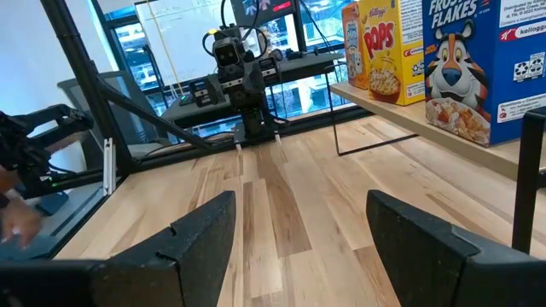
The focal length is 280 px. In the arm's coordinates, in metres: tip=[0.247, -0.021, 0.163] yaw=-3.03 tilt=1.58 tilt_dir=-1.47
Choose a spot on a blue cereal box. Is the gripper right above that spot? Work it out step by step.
Blue cereal box: pixel (484, 34)
Where the gripper would land: below the image
Error right in the image ≈ 0.122 m
Error up in the image ≈ 0.080 m
Image right, in the arm's axes = (cos(yaw), sin(yaw)) = (cos(-3.03), sin(-3.03)) = (-0.994, -0.111)
Image up, in the arm's axes = (-sin(yaw), cos(yaw)) = (0.111, -0.994)
Move = error right × image right + error up × image up = 0.122 × (-0.994, -0.111) + 0.080 × (0.111, -0.994) = (-0.112, -0.093) m
Target = tip + move = (0.247, -0.021) + (-0.112, -0.093) = (0.135, -0.114) m
Length of the move = √((-0.112)² + (-0.093)²) = 0.146 m
Lined up (within 0.02 m)? 0.146 ≥ 0.02, so no
